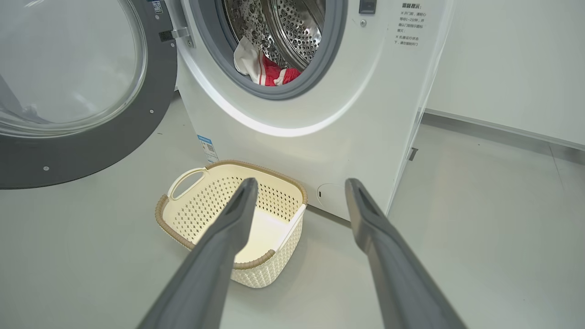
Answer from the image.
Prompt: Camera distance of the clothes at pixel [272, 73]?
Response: 50.2 cm

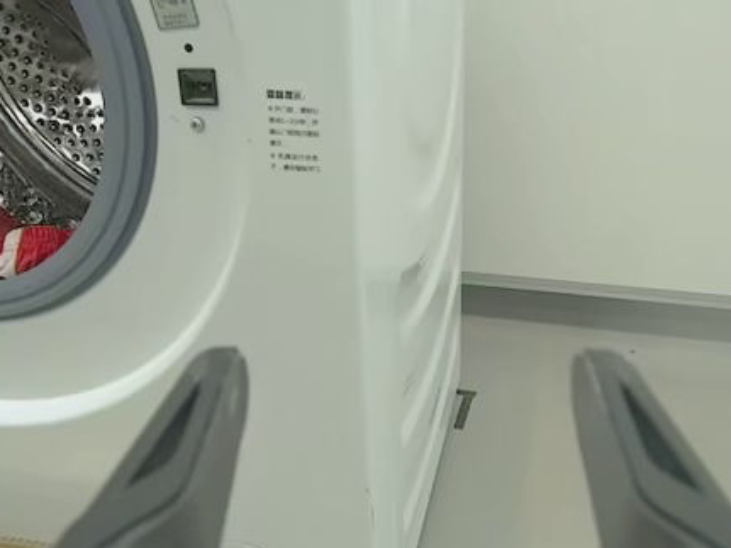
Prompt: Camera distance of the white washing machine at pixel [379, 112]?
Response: 47.8 cm

